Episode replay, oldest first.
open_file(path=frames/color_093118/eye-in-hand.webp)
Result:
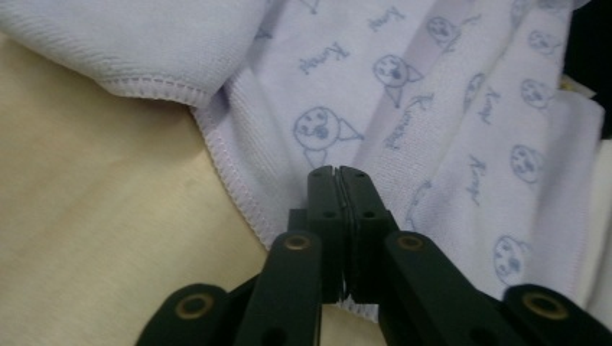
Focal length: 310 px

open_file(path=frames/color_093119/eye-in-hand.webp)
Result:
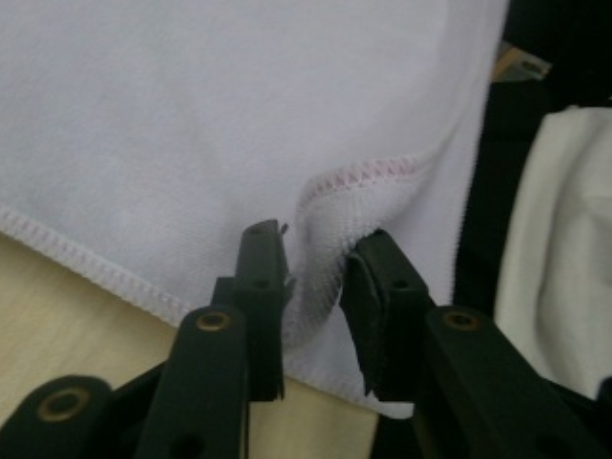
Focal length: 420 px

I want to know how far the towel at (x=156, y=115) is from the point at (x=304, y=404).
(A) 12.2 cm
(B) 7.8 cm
(A)
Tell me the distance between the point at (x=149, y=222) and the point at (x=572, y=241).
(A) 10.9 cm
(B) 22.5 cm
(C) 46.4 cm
(B)
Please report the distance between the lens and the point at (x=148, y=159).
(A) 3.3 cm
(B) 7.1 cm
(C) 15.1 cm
(C)
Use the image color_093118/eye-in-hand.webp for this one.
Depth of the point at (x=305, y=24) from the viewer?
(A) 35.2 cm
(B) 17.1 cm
(B)
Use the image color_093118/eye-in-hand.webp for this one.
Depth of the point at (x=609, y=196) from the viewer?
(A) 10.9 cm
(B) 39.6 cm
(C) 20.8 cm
(C)
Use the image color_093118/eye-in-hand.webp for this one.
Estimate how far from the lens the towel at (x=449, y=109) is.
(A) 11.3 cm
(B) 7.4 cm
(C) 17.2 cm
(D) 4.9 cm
(C)
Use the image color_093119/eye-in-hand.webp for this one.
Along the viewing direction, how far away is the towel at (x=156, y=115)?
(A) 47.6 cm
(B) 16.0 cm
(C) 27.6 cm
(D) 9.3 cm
(B)
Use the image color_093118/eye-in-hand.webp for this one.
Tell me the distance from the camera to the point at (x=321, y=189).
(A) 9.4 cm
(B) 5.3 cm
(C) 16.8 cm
(A)
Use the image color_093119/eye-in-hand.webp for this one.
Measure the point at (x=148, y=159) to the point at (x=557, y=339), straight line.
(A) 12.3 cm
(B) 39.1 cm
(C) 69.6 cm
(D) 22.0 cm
(D)
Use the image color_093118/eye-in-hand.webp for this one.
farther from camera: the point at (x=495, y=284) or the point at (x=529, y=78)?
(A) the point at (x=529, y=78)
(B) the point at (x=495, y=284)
(A)
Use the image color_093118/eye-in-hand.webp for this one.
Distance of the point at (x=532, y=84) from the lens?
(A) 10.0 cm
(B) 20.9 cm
(B)
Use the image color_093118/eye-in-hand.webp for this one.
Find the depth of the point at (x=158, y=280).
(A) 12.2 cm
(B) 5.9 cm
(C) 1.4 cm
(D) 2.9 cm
(A)
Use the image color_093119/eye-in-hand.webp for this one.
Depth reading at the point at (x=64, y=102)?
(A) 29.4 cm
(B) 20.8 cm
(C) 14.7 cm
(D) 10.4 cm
(C)
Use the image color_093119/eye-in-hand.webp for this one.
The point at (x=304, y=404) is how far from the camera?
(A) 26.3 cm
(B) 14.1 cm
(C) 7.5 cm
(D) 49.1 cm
(B)
